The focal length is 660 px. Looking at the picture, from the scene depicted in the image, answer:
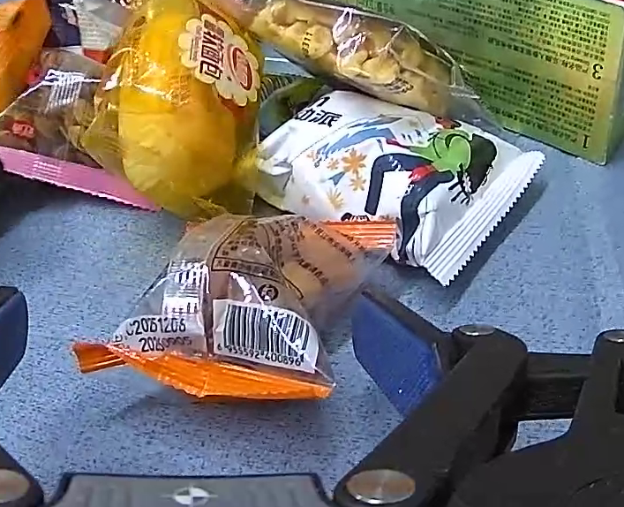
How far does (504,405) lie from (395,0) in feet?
0.773

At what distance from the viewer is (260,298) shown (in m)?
0.140

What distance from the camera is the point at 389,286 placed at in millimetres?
210

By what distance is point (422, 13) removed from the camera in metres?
0.273

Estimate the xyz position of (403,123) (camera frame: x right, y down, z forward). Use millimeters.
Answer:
(33, -45, 226)

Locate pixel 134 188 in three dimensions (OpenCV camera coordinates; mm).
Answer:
(-59, -21, 215)

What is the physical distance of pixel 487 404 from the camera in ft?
0.260

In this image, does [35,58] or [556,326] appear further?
[35,58]

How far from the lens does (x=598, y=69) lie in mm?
231

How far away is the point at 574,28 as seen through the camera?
0.229m

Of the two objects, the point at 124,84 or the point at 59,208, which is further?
the point at 59,208

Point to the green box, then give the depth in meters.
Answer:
(498, 20), 0.250 meters

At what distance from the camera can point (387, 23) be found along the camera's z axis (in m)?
0.222

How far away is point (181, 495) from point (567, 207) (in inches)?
8.32

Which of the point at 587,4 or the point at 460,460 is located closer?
the point at 460,460

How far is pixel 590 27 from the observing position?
0.736 feet

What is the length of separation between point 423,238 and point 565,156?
0.105 meters

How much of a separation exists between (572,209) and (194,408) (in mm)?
154
